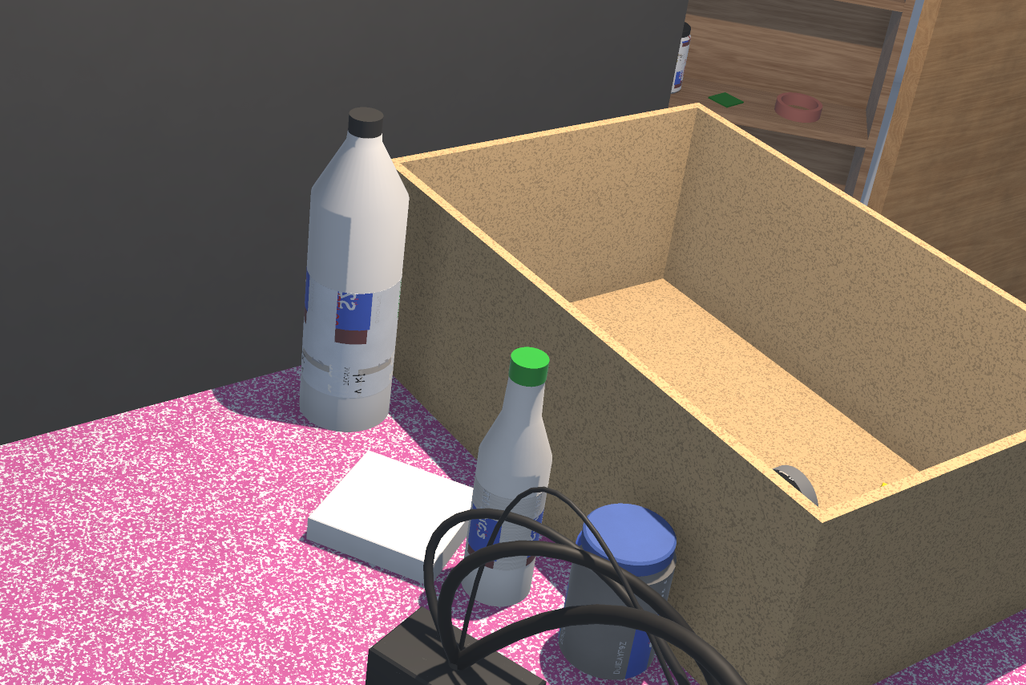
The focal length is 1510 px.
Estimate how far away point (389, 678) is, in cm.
113.5
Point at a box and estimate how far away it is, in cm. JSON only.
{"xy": [391, 516], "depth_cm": 130.9}
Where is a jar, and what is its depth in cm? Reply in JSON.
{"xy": [637, 553], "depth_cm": 115.1}
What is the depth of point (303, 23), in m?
1.686
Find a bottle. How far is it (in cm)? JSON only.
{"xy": [353, 281], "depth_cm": 135.5}
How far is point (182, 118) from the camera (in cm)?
165.7
